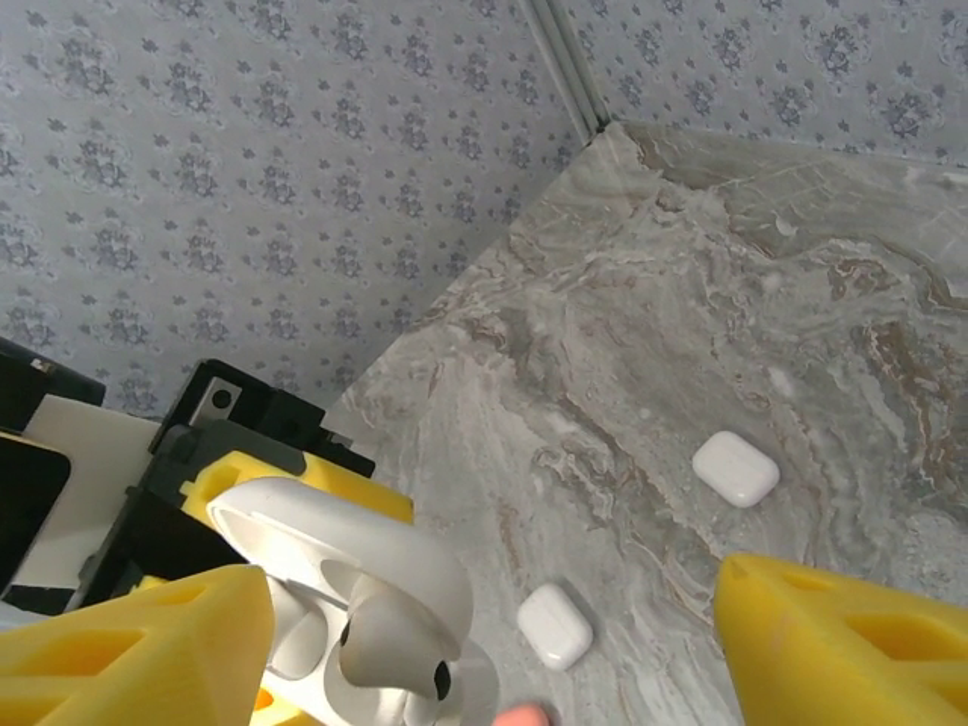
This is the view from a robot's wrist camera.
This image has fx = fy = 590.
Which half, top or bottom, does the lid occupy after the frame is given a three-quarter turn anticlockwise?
top
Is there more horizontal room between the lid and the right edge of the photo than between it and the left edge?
yes
